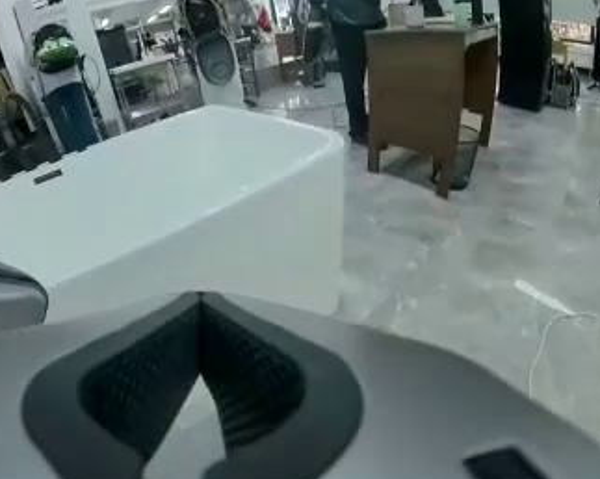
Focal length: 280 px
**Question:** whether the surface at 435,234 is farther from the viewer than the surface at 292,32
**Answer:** nope

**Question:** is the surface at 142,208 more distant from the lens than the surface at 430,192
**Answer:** nope

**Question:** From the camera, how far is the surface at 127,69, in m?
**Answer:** roughly 2.07 m

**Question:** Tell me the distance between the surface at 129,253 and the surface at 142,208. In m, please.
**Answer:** roughly 0.62 m

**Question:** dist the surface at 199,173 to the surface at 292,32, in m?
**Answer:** roughly 3.25 m

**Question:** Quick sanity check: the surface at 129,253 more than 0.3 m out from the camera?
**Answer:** yep

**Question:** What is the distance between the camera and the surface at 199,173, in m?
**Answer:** roughly 1.00 m

